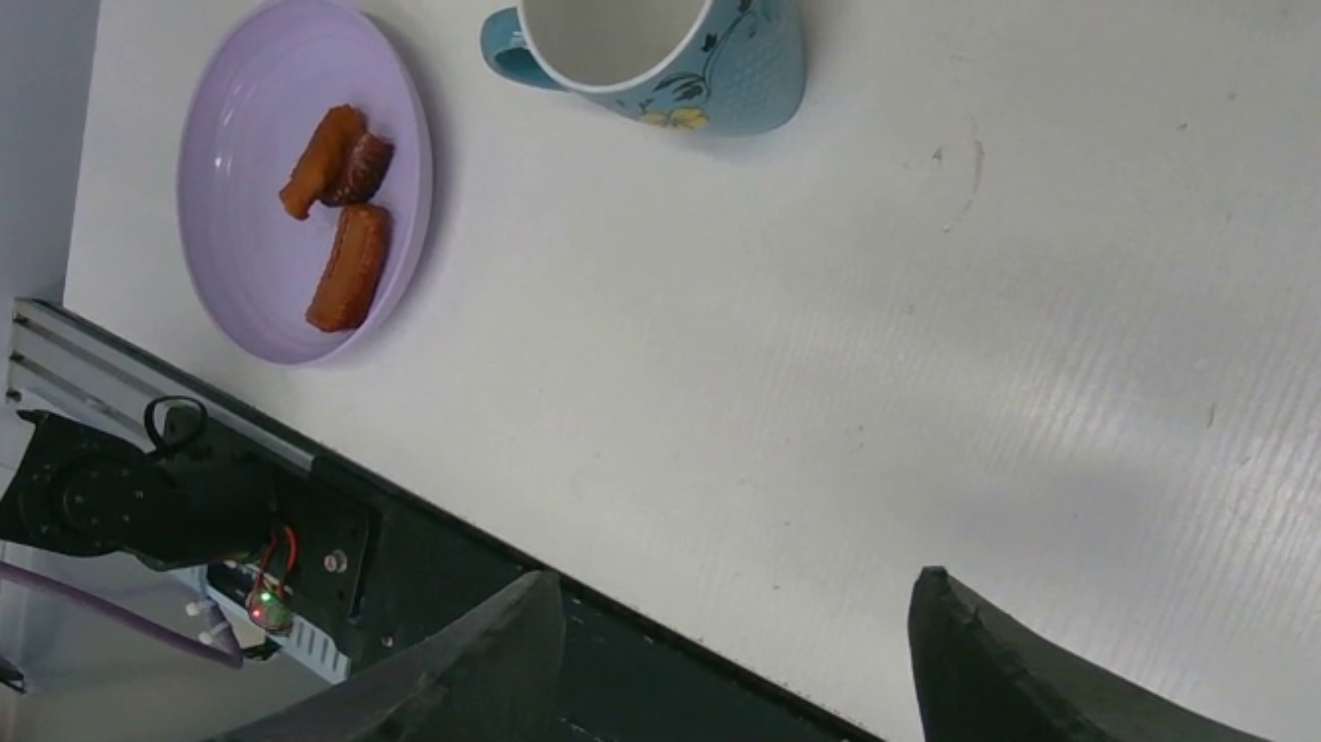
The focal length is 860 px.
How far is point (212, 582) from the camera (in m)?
0.532
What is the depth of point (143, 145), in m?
0.560
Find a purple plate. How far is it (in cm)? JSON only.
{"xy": [307, 58], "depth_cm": 47.1}
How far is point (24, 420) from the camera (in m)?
0.406
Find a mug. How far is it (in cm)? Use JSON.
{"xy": [688, 64], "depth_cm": 27.2}
